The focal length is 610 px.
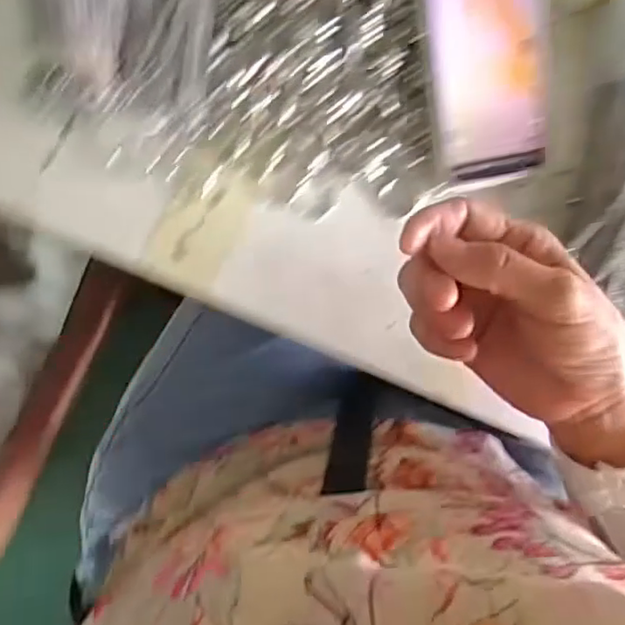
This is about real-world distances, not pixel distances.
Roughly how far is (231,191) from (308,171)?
0.050m

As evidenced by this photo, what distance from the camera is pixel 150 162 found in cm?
35.8

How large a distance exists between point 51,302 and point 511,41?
597 mm

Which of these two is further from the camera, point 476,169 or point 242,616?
point 476,169

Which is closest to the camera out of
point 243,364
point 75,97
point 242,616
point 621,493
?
point 242,616

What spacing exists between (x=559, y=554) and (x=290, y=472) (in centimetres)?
16.0

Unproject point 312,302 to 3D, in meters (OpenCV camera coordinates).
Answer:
(0.000, -0.008, 0.392)

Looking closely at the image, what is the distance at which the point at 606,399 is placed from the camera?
0.268m

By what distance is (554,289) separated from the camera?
24.5cm

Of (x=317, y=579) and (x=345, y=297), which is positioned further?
(x=345, y=297)

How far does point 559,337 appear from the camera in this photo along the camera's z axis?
0.254 m

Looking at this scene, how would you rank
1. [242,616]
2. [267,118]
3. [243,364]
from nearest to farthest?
1. [242,616]
2. [267,118]
3. [243,364]

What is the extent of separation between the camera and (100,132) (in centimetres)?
35.0

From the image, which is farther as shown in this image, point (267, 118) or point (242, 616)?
point (267, 118)

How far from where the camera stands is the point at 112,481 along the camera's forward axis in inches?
17.09

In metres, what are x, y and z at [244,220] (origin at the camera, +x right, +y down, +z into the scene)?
(-0.042, -0.058, 0.376)

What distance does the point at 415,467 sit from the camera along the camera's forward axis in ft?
1.179

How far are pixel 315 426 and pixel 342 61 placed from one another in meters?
0.230

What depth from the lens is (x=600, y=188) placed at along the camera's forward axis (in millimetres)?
394

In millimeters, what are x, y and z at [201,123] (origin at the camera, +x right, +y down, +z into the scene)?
(-66, -113, 358)

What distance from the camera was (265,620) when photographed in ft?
0.752

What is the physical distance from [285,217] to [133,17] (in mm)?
143

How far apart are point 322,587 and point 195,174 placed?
0.242 metres
